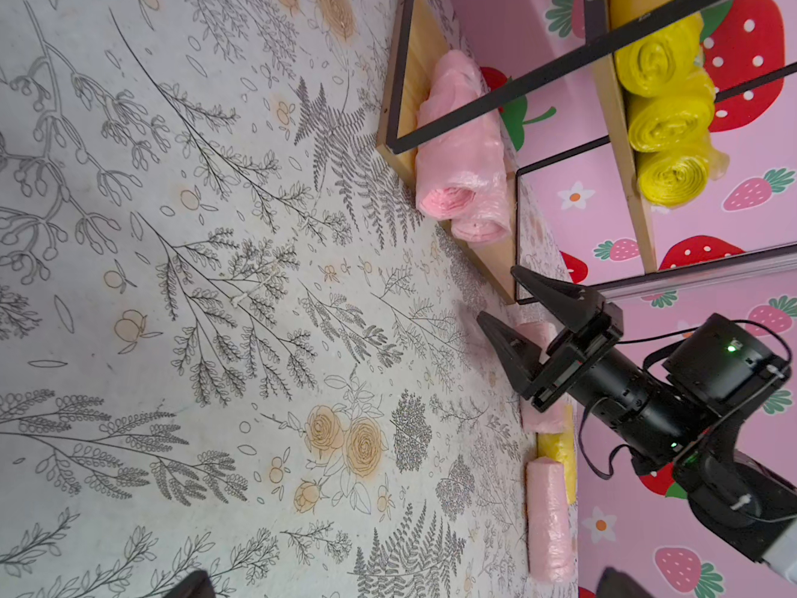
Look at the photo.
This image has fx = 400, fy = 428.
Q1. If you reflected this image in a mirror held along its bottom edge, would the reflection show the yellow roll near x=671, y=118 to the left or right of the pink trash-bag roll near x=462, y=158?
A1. Right

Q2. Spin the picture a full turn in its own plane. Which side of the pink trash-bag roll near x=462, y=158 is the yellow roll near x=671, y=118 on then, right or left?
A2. Right

